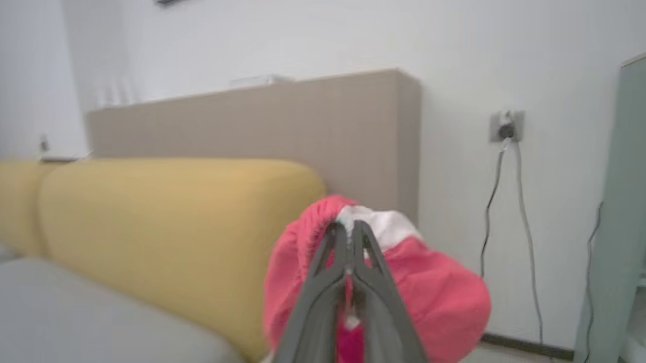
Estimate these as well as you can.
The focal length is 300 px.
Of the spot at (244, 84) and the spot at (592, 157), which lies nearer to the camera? spot at (592, 157)
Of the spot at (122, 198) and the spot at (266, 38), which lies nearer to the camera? spot at (122, 198)
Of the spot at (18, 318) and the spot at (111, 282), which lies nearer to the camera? spot at (18, 318)
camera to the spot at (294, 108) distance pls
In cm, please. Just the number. 86.4
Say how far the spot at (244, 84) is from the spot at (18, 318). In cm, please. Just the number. 87.7
